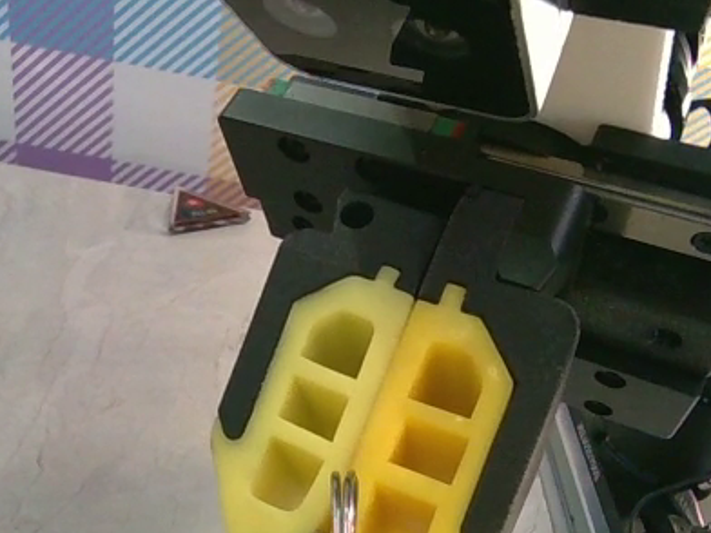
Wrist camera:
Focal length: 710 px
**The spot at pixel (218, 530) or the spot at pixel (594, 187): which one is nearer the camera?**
The spot at pixel (594, 187).

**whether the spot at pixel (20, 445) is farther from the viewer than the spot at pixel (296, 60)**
Yes.

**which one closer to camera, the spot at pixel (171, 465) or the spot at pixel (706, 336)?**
The spot at pixel (706, 336).

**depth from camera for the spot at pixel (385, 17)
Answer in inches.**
3.5 in.

